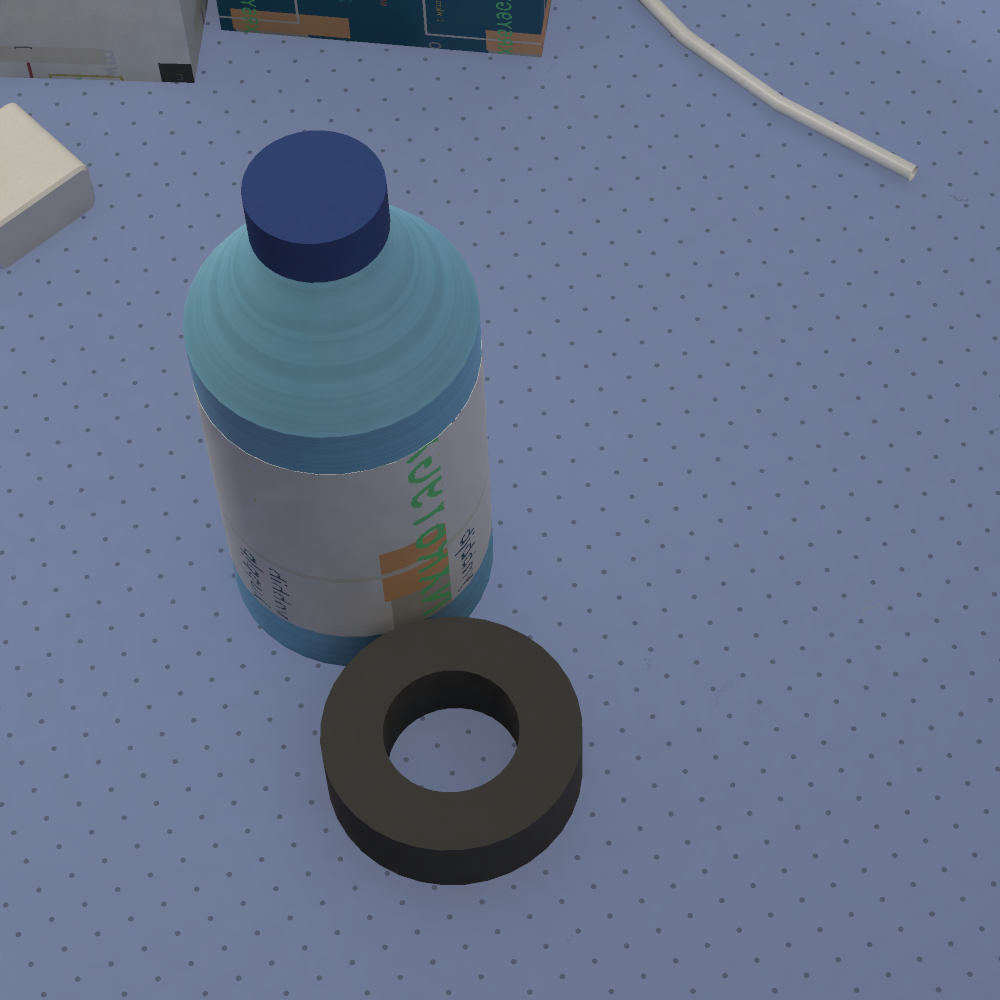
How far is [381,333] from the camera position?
1.854 feet

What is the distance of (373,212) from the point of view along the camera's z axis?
1.795 feet

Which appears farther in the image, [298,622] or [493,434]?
[493,434]

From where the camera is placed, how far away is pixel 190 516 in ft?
2.23

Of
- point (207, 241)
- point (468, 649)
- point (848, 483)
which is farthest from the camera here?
point (207, 241)

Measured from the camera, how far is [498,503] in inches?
26.79

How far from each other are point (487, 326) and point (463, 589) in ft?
0.30

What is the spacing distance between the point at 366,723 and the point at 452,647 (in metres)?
0.03

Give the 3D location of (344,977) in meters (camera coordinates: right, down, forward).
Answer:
(-0.036, 0.109, 0.613)

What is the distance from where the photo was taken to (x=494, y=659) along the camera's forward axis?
0.63 meters

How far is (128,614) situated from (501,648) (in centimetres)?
9.8

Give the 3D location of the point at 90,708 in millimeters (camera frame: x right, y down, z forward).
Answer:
(-100, 51, 652)

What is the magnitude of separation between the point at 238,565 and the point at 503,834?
96 millimetres

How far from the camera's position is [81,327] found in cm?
71.4

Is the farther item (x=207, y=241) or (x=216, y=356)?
(x=207, y=241)

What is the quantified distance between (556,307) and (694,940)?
0.602 ft

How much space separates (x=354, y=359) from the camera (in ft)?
1.85

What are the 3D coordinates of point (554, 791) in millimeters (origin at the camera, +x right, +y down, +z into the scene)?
(13, 67, 615)

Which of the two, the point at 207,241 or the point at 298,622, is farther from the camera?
the point at 207,241

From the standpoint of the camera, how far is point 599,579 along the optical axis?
668mm

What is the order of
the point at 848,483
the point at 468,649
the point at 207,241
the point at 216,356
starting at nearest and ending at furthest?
the point at 216,356, the point at 468,649, the point at 848,483, the point at 207,241

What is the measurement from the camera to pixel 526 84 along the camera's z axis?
755mm

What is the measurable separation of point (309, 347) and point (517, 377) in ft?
0.48
